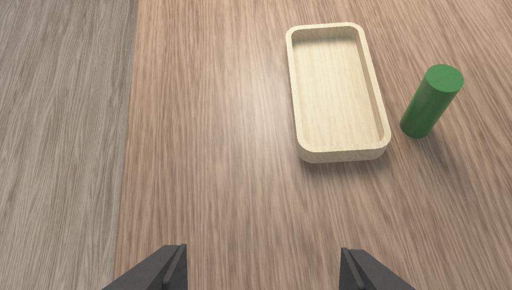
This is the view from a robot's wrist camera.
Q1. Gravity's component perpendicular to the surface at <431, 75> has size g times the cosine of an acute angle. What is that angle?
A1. 0 degrees

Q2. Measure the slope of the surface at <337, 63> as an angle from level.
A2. 0 degrees

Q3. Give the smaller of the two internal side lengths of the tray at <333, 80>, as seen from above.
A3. 8.6 cm

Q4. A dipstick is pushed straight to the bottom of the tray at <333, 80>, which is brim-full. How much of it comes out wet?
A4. 1.9 cm

